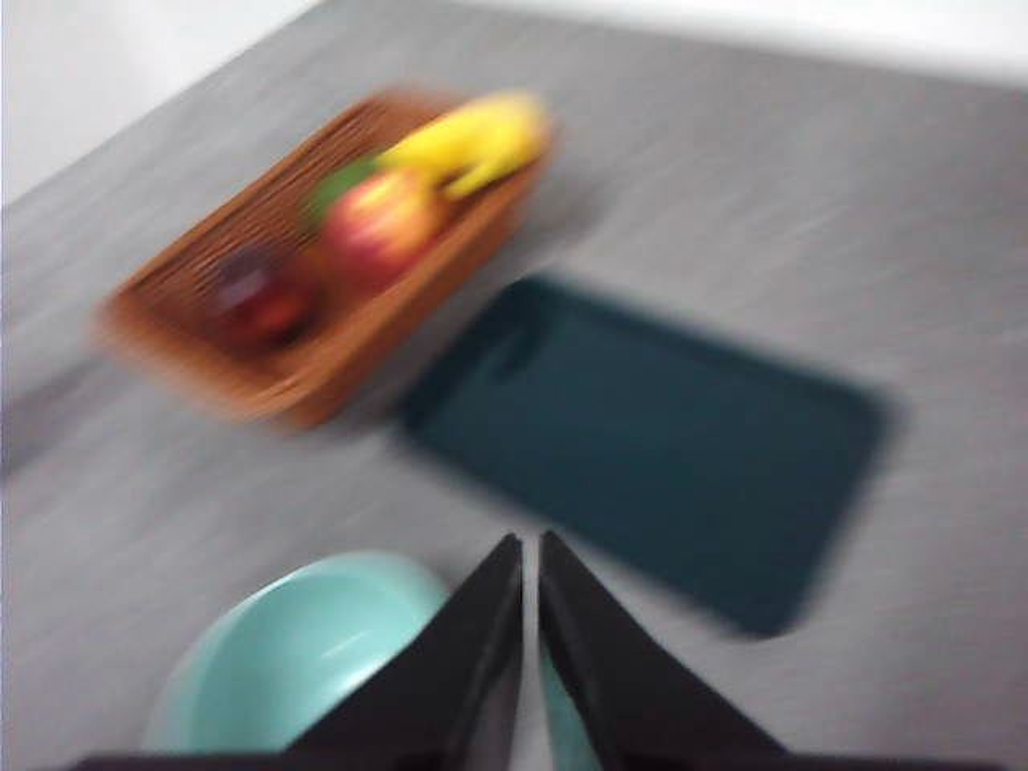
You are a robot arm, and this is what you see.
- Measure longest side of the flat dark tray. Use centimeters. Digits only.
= 26.3
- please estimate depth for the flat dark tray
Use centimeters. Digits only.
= 41.7
